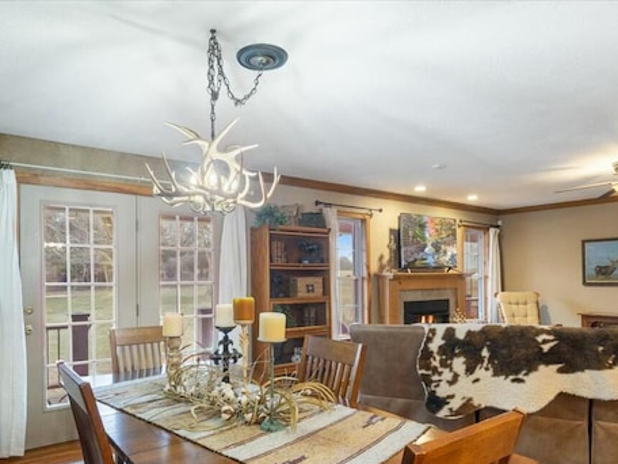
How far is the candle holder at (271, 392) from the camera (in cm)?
161.3
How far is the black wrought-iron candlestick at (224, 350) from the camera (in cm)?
202.3
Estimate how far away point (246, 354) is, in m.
1.913
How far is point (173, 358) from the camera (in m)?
2.092
